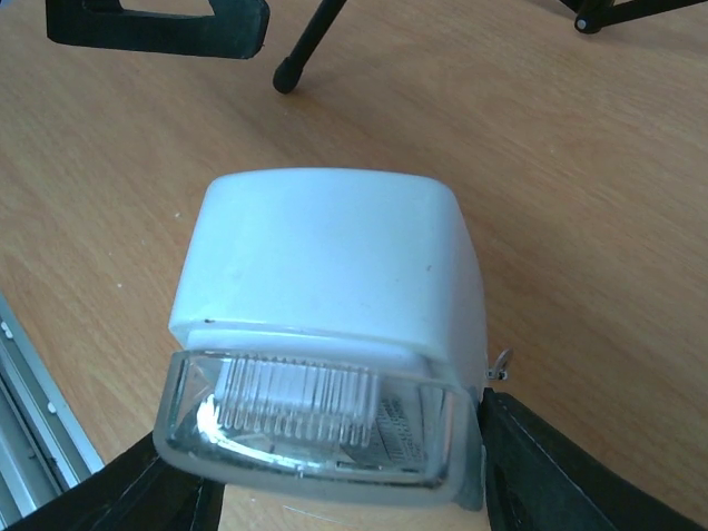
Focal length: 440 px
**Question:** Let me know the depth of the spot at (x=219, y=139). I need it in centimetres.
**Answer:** The depth is 33.0 cm.

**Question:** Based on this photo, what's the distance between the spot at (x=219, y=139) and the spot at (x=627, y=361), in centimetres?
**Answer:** roughly 30.3 cm

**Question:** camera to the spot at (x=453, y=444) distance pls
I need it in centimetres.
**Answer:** It's roughly 7.7 cm from the lens.

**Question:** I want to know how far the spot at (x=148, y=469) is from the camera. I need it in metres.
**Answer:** Close to 0.062 m.

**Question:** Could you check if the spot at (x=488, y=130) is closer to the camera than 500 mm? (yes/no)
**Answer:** Yes

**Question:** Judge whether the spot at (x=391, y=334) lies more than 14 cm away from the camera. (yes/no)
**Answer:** No

